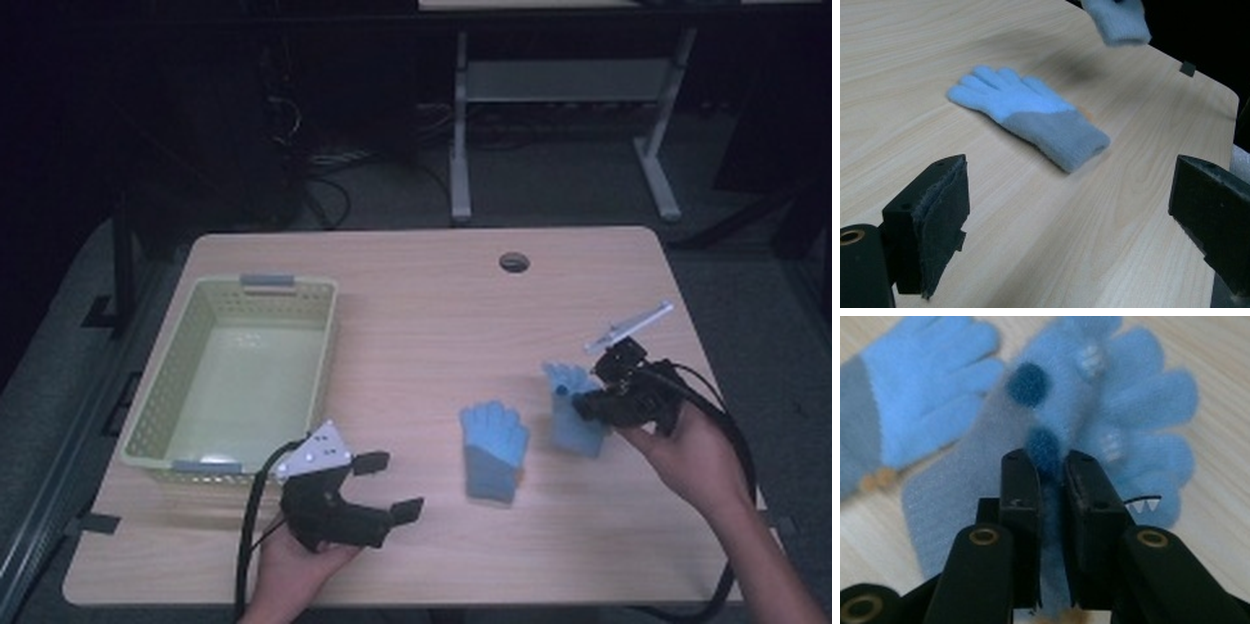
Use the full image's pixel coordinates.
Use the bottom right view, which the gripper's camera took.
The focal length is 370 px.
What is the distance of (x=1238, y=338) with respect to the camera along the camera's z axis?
22.4 centimetres

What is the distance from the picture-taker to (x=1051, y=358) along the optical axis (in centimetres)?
9.1

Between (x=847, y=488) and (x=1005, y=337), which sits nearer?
(x=847, y=488)

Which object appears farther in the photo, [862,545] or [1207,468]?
[1207,468]

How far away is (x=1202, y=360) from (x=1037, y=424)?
0.171 meters

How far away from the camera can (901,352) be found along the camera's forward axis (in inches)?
7.66

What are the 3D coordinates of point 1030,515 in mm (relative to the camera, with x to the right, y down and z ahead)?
(-3, 8, 65)

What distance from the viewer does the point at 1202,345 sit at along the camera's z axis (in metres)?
0.222

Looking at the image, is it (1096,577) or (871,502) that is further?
(871,502)

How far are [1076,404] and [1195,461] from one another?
5.49 inches

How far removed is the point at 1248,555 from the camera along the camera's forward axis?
0.659 ft

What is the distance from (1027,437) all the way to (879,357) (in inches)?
5.77

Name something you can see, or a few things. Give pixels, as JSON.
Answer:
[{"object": "held glove", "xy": [1091, 417]}]

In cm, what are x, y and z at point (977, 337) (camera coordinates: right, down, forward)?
(-3.9, -7.6, 20.3)

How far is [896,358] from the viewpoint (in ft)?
0.634

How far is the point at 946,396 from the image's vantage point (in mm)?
194

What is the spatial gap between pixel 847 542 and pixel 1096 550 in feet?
0.536

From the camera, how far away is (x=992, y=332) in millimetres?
205
